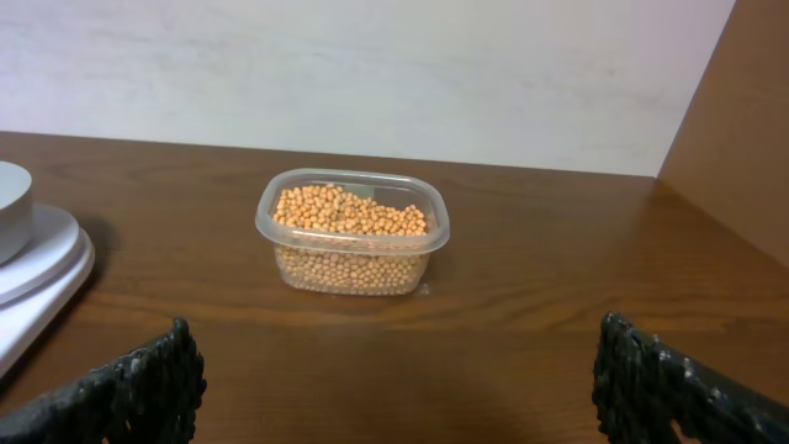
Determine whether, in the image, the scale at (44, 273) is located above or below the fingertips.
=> Above.
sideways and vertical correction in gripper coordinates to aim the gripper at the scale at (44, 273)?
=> Left by 25.1cm, then down by 8.2cm.
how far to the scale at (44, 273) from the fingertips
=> Approximately 31.5cm.
